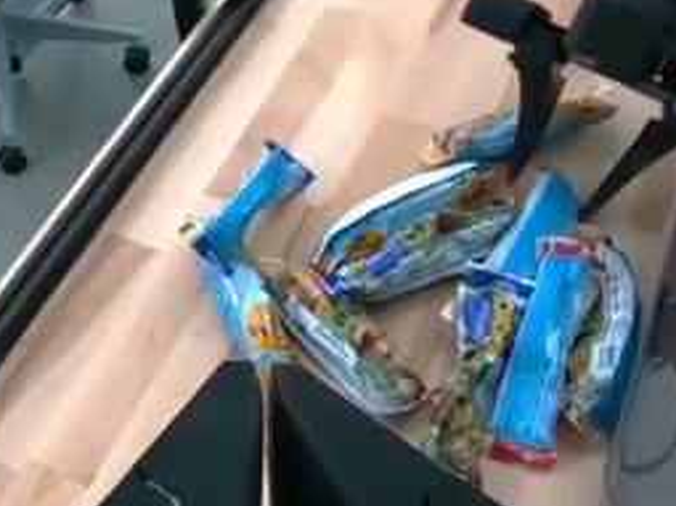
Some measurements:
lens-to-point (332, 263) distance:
520 mm
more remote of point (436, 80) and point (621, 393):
Point (436, 80)
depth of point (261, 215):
574 mm
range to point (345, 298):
506 mm
